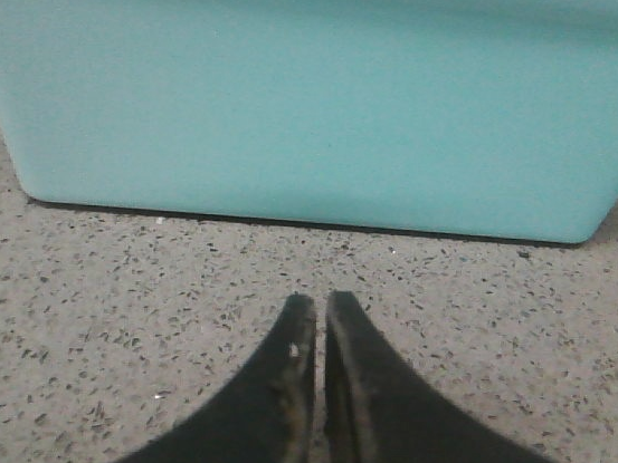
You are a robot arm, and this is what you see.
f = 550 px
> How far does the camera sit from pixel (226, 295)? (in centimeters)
18.5 centimeters
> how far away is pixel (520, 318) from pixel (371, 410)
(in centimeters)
13.8 centimeters
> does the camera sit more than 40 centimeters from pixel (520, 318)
no
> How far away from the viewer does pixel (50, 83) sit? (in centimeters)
16.8 centimeters
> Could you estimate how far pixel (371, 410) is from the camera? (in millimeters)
70 millimeters
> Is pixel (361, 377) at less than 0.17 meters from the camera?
yes
